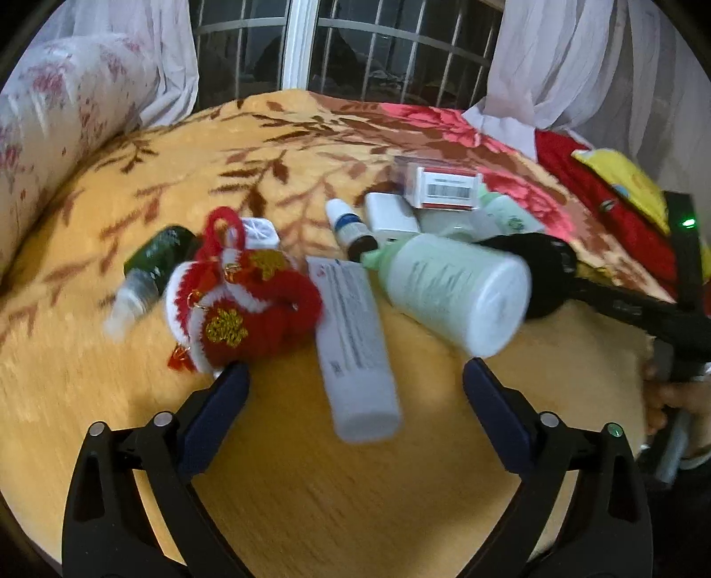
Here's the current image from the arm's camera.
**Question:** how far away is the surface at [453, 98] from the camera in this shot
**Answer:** about 616 mm

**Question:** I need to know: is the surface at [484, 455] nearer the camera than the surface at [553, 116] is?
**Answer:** yes

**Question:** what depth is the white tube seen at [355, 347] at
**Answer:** about 98 mm

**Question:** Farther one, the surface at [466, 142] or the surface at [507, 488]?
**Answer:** the surface at [466, 142]

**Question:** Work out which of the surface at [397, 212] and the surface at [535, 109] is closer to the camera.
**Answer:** the surface at [397, 212]

